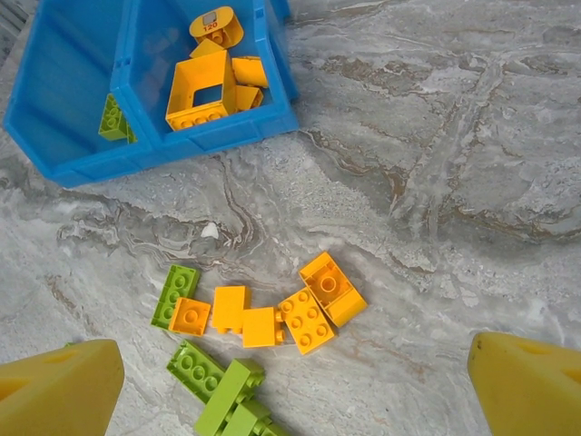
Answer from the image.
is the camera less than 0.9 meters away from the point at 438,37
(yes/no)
Yes

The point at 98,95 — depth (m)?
0.505 meters, roughly.

